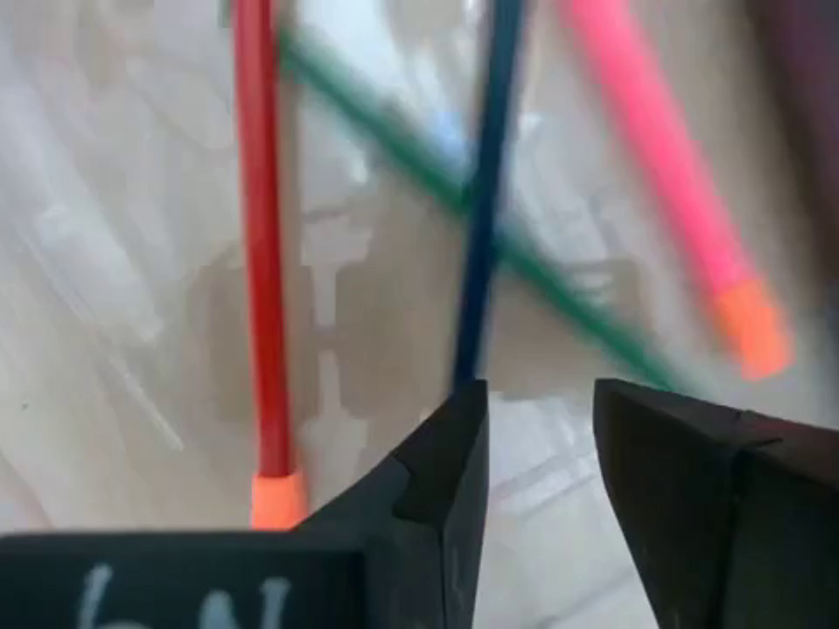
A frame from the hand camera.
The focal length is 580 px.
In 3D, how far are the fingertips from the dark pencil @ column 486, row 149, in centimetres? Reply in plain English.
The dark pencil @ column 486, row 149 sits 5.9 centimetres from the gripper's fingertips.
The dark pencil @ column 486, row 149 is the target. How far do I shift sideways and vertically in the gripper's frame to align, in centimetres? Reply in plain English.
The alignment correction needed for the dark pencil @ column 486, row 149 in gripper coordinates is 1.2 centimetres to the left and 4.5 centimetres up.
